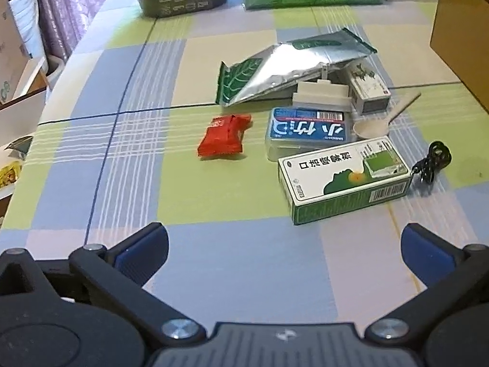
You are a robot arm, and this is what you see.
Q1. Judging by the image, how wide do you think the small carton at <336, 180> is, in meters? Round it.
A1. 0.06

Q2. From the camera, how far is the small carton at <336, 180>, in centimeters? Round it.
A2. 31

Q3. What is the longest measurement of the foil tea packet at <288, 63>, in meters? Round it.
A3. 0.19

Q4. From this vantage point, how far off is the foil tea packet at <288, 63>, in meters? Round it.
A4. 0.41

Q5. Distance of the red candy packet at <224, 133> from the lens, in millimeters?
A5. 369

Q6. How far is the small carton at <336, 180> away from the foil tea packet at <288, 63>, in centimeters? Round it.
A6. 16

